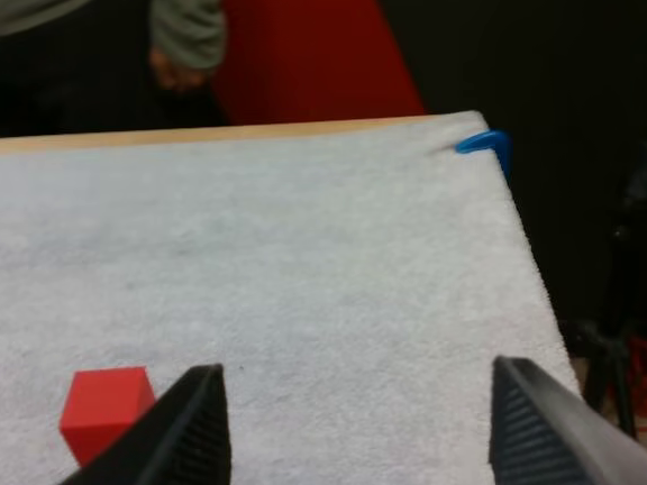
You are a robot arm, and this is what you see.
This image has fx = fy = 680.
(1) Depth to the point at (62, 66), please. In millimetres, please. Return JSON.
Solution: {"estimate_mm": 778}
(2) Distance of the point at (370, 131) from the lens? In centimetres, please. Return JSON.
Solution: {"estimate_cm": 72.2}
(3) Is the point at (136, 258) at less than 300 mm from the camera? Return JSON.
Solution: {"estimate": false}
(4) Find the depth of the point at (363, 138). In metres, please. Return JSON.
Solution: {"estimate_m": 0.712}
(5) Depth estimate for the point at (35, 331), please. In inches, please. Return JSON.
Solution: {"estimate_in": 20.2}
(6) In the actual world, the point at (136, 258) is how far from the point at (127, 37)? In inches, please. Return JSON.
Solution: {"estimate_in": 12.5}
